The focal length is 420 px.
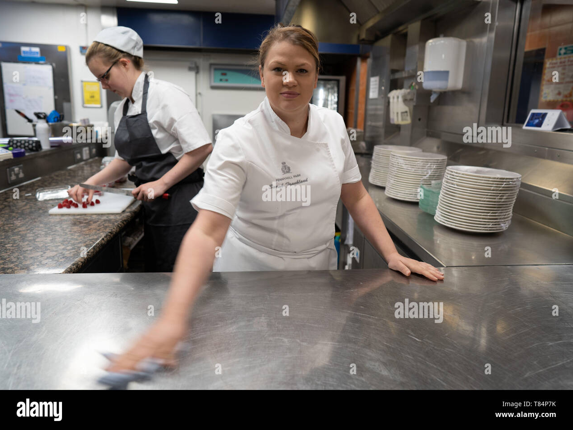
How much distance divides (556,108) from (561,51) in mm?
288

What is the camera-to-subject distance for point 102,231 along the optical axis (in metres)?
1.76

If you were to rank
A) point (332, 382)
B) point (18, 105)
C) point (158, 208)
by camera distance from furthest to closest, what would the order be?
1. point (18, 105)
2. point (158, 208)
3. point (332, 382)

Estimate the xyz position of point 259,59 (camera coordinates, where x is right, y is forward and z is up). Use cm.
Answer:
(-8, 128, 48)

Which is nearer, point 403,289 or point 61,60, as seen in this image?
point 403,289

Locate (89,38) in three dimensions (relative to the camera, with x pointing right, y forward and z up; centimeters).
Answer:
(-223, 472, 199)

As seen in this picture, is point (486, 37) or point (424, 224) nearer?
point (424, 224)

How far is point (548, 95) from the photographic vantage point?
226cm

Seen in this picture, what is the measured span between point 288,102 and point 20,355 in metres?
0.86

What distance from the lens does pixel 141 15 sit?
15.0 feet

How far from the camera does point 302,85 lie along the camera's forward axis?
1175 millimetres

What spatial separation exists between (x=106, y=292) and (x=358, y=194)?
2.76ft

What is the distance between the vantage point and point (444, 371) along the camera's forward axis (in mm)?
715

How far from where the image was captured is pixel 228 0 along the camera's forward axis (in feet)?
13.7

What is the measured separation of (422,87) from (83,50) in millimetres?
3824

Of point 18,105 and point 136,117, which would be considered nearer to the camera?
point 136,117

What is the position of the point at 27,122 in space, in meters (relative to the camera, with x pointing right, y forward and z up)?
(-2.92, 4.72, 1.04)

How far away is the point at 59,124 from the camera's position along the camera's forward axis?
11.2 ft

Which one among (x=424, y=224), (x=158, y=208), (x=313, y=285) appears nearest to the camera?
(x=313, y=285)

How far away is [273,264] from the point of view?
54.6 inches

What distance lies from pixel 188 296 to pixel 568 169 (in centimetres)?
171

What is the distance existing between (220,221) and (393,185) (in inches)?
56.5

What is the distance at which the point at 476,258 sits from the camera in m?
1.45
